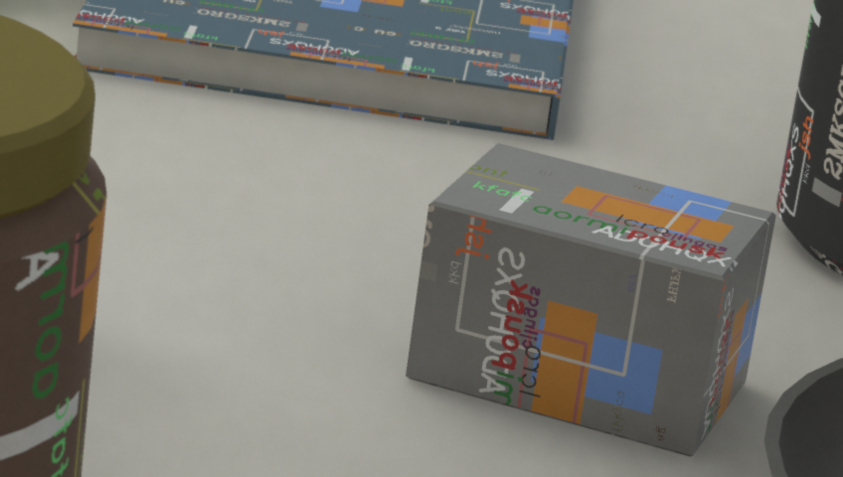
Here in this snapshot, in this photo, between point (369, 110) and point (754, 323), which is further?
point (369, 110)

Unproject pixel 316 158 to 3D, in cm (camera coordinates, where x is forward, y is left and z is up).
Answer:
(82.4, 2.8, 2.1)

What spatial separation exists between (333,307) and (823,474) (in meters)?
0.142

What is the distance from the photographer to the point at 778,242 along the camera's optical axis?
0.810 m

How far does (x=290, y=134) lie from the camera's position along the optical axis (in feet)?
2.749

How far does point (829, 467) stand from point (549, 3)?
304mm

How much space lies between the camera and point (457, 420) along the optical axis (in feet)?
2.260

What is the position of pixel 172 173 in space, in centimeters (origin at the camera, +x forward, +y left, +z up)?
(80.2, 6.5, 1.7)

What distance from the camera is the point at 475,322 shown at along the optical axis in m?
0.694

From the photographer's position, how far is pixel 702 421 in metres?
0.686

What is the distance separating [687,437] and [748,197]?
16.5 centimetres

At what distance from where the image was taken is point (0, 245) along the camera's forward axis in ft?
1.665

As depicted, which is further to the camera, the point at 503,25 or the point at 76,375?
the point at 503,25

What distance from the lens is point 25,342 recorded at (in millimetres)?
517

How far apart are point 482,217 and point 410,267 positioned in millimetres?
82

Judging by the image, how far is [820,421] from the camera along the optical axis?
0.653 metres

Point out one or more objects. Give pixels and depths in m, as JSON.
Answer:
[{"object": "box", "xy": [590, 296], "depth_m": 0.682}]

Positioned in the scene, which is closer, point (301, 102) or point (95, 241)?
point (95, 241)
